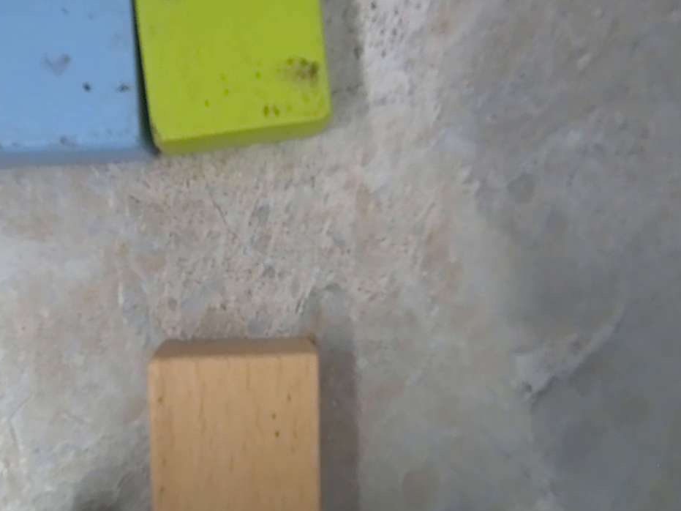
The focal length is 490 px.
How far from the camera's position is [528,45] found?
0.108 m

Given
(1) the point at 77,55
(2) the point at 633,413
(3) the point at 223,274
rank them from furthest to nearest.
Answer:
1. (2) the point at 633,413
2. (3) the point at 223,274
3. (1) the point at 77,55

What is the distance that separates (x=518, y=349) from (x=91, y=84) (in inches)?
3.78

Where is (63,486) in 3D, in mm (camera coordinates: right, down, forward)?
(-57, 44, 91)

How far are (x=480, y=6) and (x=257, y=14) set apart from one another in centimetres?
4.8

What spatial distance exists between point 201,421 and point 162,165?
46 mm

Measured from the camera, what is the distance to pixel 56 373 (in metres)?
0.090

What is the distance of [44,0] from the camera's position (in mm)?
74

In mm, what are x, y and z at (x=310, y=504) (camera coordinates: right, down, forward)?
(-6, 42, 88)

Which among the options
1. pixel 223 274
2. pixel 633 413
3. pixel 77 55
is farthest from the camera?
pixel 633 413

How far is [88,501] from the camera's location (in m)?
0.093

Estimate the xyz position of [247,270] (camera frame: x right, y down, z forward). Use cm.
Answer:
(-2.0, 0.3, 9.8)

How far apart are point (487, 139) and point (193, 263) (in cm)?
6.4

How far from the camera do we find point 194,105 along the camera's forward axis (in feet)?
0.263

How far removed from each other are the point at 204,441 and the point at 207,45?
0.063m

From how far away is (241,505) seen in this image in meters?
0.085

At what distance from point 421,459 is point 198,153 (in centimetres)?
7.5

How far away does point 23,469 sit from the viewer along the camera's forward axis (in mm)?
89

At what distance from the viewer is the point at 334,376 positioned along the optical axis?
10.3cm

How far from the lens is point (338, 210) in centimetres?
10.1

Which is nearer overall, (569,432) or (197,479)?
(197,479)

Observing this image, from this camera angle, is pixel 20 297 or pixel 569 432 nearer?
pixel 20 297
